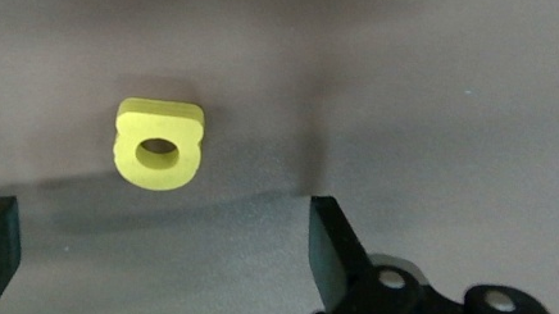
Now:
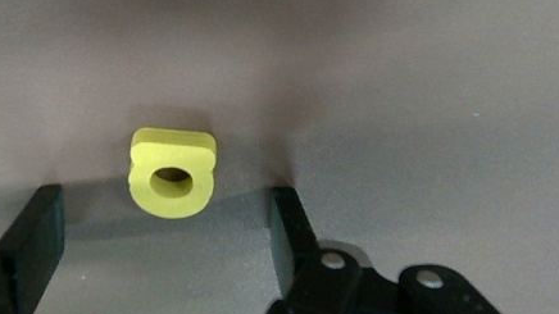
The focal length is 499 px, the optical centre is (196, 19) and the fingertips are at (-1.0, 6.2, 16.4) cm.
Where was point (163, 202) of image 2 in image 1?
[150, 174]
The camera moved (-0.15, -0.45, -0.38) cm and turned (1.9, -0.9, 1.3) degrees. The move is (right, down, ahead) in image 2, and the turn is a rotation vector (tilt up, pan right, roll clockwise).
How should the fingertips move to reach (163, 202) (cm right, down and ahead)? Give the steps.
Same point in image 1: (150, 174)
Lens distortion: small
Corrected for the turn = (150, 174) rotated by (-1.9, 0.9, -1.3) degrees = (161, 193)
Shift in y = 193 - 202 = -9 px, too small to triangulate
Depth by eye ≈ 14.2 cm
Right of the camera = (x - centre x) · depth / focal length = (163 - 196) · 14.2 / 499 = -0.9 cm
Down from the camera = (y - centre y) · depth / focal length = (202 - 19) · 14.2 / 499 = 5.2 cm
From the fingertips = (right, down, depth) - fingertips = (-0.9, 5.2, 14.2) - (-1.0, 6.2, 16.4) = (0.1, -1.0, -2.2) cm
Would the fingertips close on that exact spot? maybe
